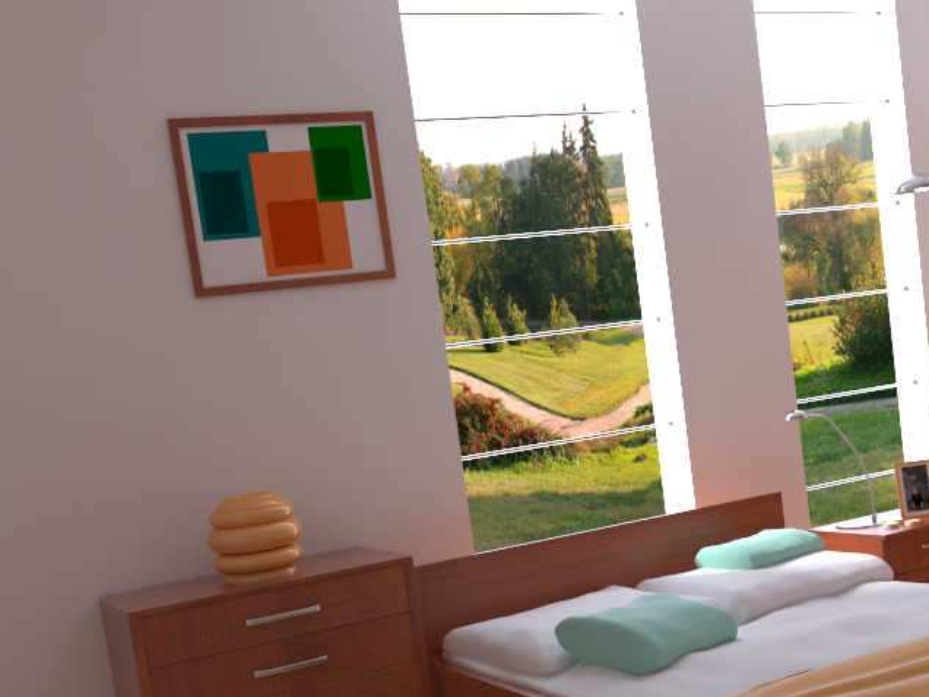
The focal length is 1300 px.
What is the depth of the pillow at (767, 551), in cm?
416.9
